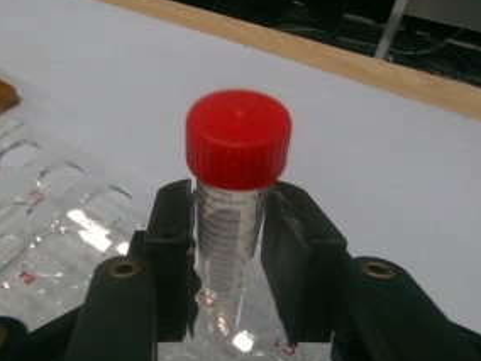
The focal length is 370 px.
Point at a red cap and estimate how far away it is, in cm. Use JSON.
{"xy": [239, 121], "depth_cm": 6.3}
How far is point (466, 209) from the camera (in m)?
0.222
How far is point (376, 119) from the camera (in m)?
0.285
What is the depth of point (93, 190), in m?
0.135
